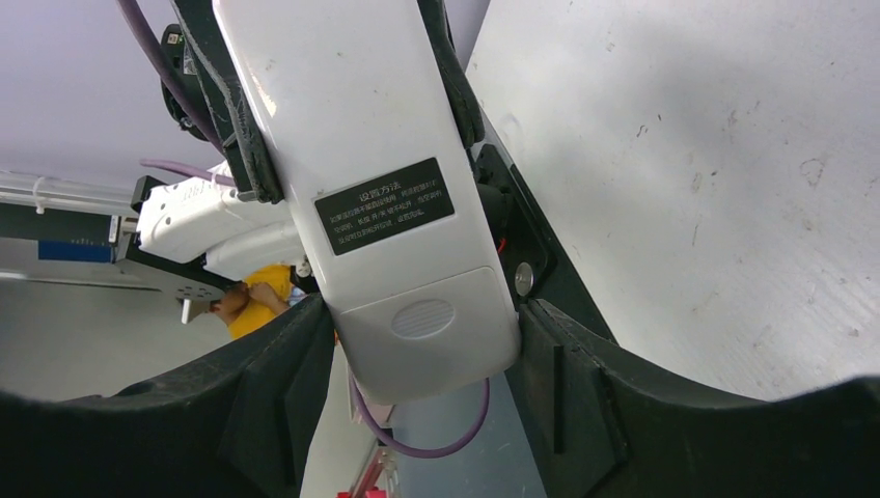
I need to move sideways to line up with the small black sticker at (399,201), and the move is 7 mm left.
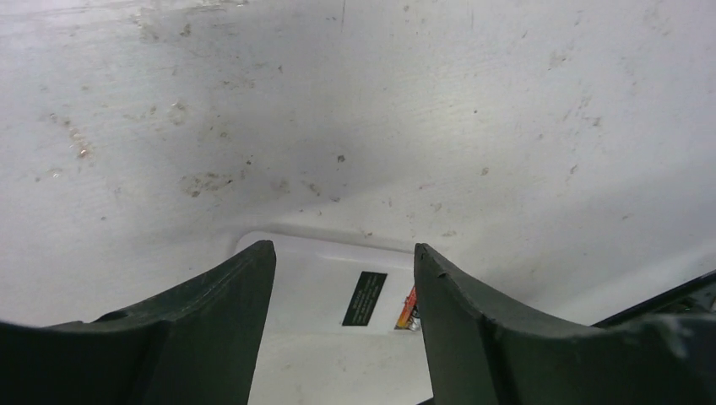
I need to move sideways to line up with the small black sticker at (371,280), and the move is 14 mm right.
